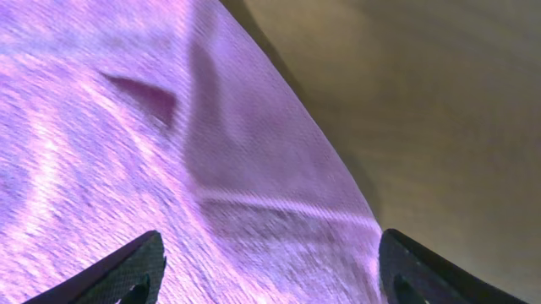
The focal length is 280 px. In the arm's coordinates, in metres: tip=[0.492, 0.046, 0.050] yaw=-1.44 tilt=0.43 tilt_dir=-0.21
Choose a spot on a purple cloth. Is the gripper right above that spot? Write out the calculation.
Purple cloth: pixel (162, 138)
Going straight down, the gripper lands at: (253, 213)
Error right in the image ≈ -0.047 m
Error up in the image ≈ 0.040 m
Image right, in the arm's axes = (cos(yaw), sin(yaw)) = (cos(-1.44), sin(-1.44)) = (0.130, -0.991)
Image up, in the arm's axes = (-sin(yaw), cos(yaw)) = (0.991, 0.130)
Move = error right × image right + error up × image up = -0.047 × (0.130, -0.991) + 0.040 × (0.991, 0.130) = (0.034, 0.052) m
New position = tip + move = (0.492, 0.046) + (0.034, 0.052) = (0.526, 0.098) m
Distance to move = √(0.034² + 0.052²) = 0.062 m
Lined up (within 0.02 m)? 0.062 ≥ 0.02, so no
